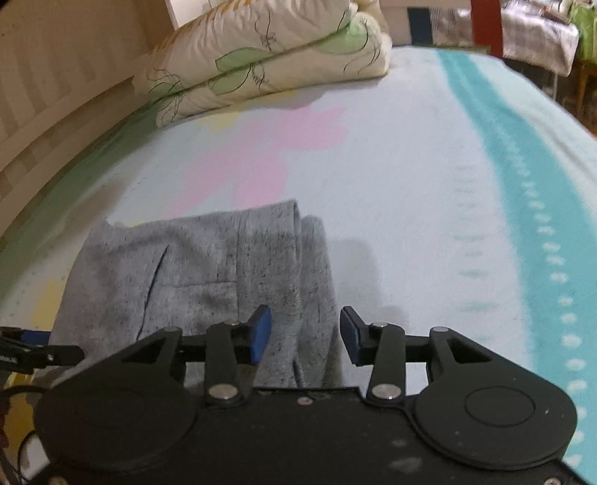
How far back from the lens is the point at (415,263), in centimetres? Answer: It's roughly 19.1 centimetres from the lens.
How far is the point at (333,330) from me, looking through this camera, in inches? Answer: Approximately 5.9 inches.
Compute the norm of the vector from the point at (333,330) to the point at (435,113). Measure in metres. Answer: I get 0.371 metres.
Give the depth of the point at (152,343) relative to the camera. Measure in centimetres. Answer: Roughly 7.7 centimetres.
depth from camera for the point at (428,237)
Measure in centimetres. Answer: Maybe 20.4 centimetres.
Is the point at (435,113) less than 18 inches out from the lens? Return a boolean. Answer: true
